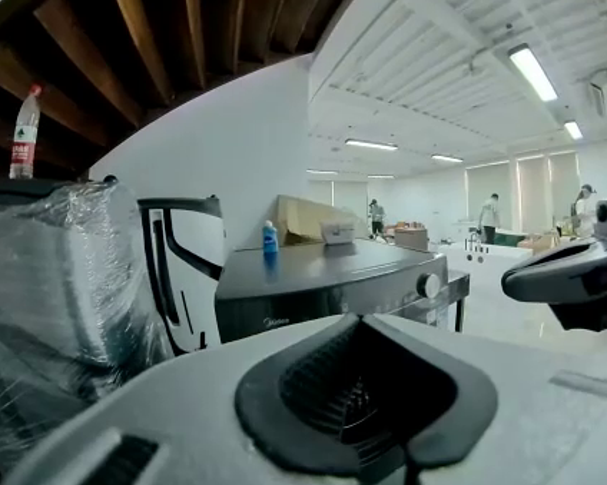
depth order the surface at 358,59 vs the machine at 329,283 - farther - The surface at 358,59.
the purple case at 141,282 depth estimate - Not in this picture.
